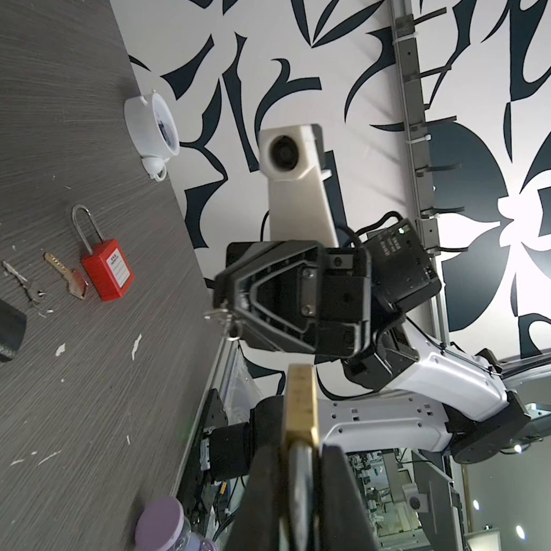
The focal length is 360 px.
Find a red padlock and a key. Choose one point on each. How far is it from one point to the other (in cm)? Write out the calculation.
Red padlock: at (106, 267), depth ≈ 34.1 cm
Key: at (77, 284), depth ≈ 32.4 cm
Difference in the image plane ≈ 2.3 cm
Depth difference = 34.1 - 32.4 = 1.7 cm
Total distance = √(difference in the image plane² + depth difference²) = √(2.3² + 1.7²) = 2.9 cm
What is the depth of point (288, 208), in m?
0.24
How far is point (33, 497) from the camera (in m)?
0.23
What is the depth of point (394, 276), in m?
0.29
